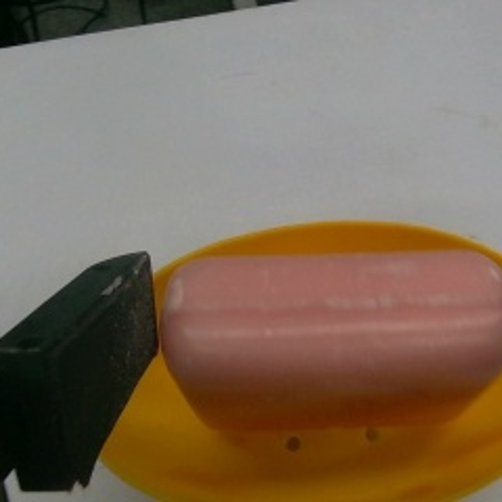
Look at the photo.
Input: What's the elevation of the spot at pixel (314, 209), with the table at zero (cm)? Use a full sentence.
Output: Relative to the table, the height of the spot at pixel (314, 209) is 0 cm.
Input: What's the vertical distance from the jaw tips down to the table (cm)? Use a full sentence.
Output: The tool tip's height over the table is 7 cm.
